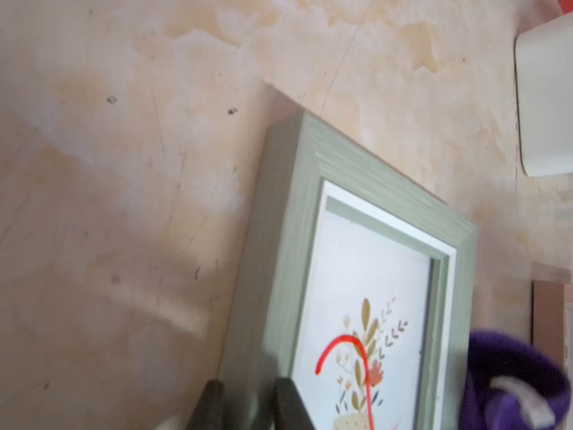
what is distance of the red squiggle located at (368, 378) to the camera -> 13.3 centimetres.
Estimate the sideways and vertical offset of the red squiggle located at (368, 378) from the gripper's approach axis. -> 5.5 centimetres right, 2.9 centimetres down.
